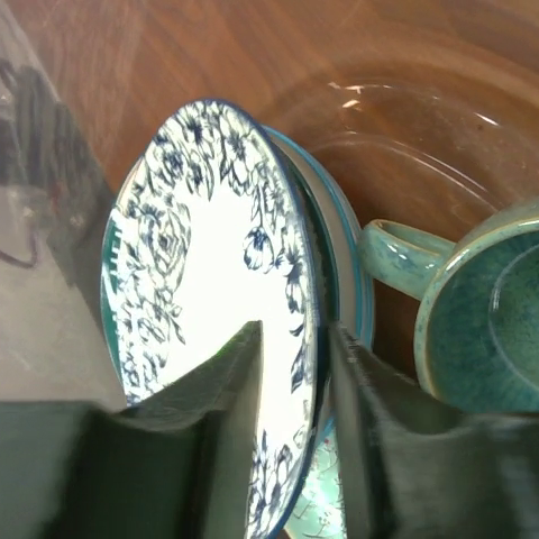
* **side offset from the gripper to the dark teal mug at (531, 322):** 10.8 cm right.
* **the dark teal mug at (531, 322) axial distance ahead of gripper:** 3.0 cm.
